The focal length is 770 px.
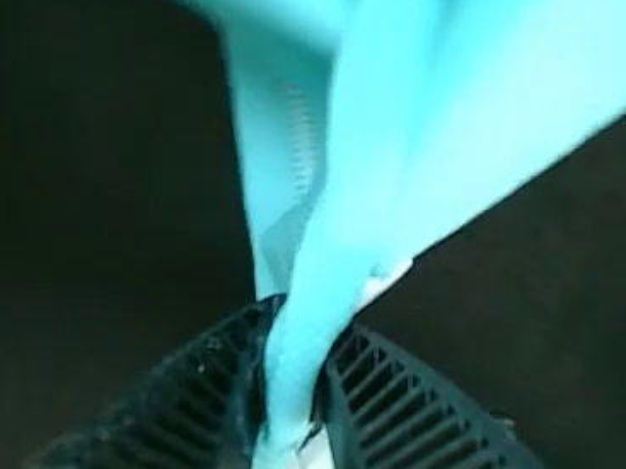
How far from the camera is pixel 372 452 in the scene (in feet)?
0.320

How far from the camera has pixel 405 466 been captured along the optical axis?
9.5 cm

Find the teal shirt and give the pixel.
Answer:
[415,70]

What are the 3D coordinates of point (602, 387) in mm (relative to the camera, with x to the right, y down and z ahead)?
(100, 53, 261)

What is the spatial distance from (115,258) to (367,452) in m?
0.180

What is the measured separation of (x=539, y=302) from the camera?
0.255 metres

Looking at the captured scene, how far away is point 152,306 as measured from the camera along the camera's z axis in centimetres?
26.5

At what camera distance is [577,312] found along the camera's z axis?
0.254 meters

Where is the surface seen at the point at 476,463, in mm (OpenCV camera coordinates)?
(20, 28, 93)

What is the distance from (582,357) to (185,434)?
0.192 m

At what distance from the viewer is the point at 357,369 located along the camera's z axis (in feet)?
0.377

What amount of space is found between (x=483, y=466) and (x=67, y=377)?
0.216 metres

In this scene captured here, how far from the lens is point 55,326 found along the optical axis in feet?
0.900

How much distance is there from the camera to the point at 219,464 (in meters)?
0.098
